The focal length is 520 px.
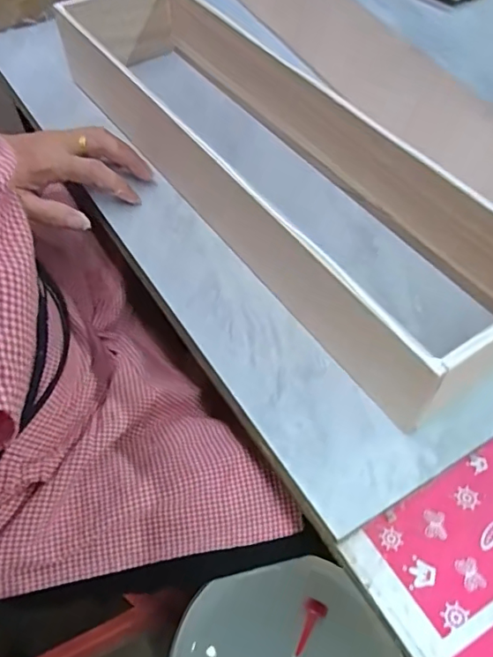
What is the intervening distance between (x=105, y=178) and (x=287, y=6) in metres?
0.45

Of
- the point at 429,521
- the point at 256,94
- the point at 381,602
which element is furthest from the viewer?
the point at 256,94

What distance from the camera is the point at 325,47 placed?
721 mm

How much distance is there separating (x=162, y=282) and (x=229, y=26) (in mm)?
301

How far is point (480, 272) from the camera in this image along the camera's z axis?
0.41m

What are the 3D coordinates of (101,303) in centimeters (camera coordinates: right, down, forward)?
(-17.8, -2.4, 65.2)

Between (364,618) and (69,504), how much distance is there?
0.40m

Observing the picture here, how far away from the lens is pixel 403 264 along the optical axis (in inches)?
17.55

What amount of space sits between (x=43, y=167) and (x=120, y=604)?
2.263 feet

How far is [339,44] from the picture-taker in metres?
0.71

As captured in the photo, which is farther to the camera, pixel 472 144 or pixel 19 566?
pixel 472 144

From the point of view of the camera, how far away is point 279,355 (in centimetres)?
39.3

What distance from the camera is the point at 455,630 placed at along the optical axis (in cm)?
28.0

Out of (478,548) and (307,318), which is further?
(307,318)

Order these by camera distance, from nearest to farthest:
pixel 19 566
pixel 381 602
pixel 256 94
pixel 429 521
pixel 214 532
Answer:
pixel 381 602, pixel 429 521, pixel 19 566, pixel 214 532, pixel 256 94

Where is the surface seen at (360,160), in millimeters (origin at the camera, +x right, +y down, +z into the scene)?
(100, -143, 475)

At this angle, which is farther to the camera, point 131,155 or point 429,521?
point 131,155

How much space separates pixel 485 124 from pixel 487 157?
1.51 inches

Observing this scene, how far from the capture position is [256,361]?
392 mm

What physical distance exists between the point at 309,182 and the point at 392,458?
306 millimetres

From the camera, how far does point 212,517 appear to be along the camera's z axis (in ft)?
1.36

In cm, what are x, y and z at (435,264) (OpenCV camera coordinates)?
(16.1, -5.1, 44.9)

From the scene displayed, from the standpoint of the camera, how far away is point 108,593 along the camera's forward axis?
0.82m
